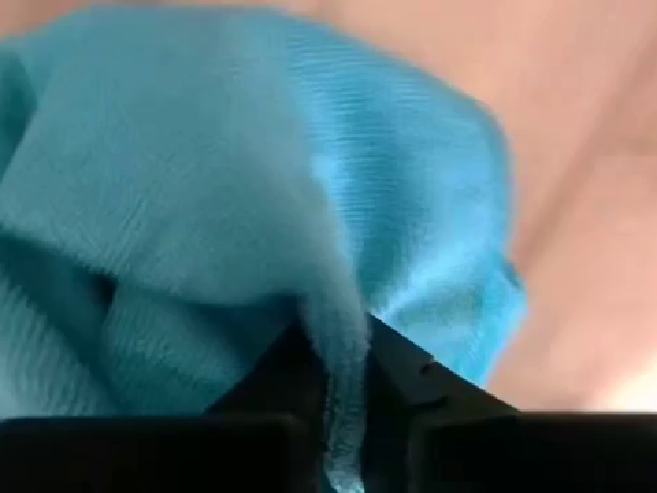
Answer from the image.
Does the photo show a teal towel? Write 1 for yes and 0 for no.
Answer:
1
Which sits closer to the camera, the point at column 153, row 397 or the point at column 508, row 226, in this frame? Answer in a sentence.
Answer:
Between the point at column 153, row 397 and the point at column 508, row 226, the one that comes first in depth is the point at column 153, row 397.
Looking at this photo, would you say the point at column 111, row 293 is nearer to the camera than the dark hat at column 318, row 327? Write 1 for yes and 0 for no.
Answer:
I can't find the dark hat in this picture.
